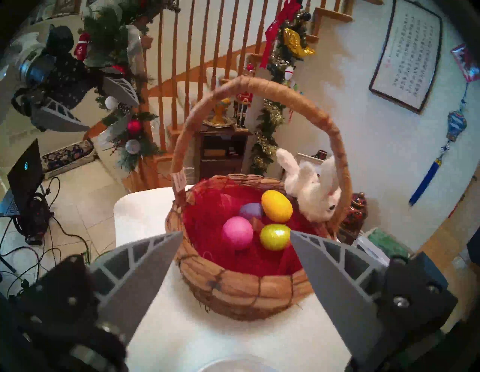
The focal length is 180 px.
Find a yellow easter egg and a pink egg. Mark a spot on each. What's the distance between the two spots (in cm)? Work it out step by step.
Yellow easter egg: pixel (277, 207), depth ≈ 26.5 cm
Pink egg: pixel (237, 230), depth ≈ 21.6 cm
Gap in the image plane ≈ 6.3 cm
Depth gap = 26.5 - 21.6 = 4.9 cm
Distance = sqrt(gap in the image plane^2 + depth gap^2) = sqrt(6.3^2 + 4.9^2) = 8.0 cm
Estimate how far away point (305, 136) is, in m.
1.355
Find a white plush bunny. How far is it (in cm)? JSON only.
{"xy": [317, 194], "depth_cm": 24.7}
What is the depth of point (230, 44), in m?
1.141
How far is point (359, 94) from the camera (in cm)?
106.9
